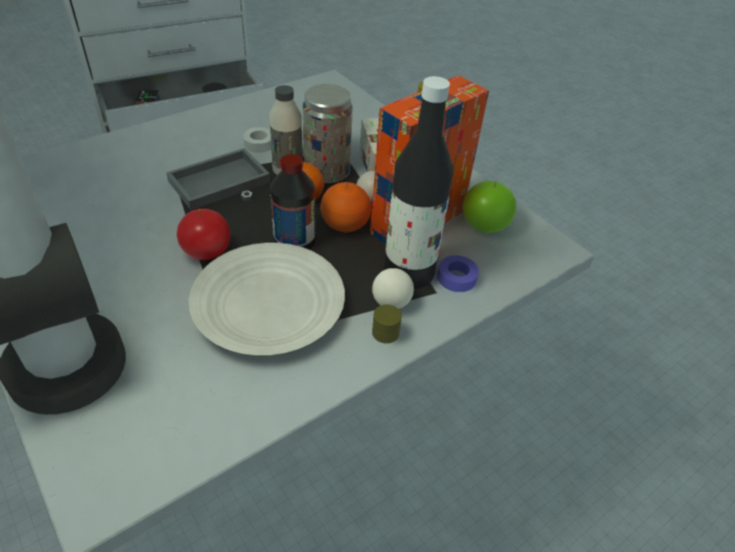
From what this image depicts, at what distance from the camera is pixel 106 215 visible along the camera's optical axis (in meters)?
0.951

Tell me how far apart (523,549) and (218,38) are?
1837 millimetres

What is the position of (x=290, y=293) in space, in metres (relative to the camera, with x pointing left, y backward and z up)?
(0.108, -0.849, -0.024)

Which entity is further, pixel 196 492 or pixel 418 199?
pixel 418 199

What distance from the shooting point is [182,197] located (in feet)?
3.229

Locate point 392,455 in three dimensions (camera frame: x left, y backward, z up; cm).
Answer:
(-6.1, -145.5, -43.5)

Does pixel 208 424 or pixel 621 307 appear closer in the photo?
pixel 208 424

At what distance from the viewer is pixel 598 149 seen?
98.19 inches

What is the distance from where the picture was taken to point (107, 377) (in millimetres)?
709

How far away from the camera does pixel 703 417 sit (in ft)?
5.194

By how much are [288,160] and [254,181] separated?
202 millimetres

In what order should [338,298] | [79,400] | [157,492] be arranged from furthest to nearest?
1. [338,298]
2. [79,400]
3. [157,492]

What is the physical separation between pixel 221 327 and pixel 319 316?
12.9cm

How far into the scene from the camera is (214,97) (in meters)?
2.029

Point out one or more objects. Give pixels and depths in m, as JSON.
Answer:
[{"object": "jar", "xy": [328, 131], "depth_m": 0.963}, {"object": "cylinder", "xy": [386, 324], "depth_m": 0.774}, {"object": "bottle", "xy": [293, 204], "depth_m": 0.845}, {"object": "plate", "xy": [266, 299], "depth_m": 0.837}]

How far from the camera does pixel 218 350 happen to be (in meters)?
0.776

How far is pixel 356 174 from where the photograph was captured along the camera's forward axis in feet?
3.504

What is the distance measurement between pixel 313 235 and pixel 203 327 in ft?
0.752
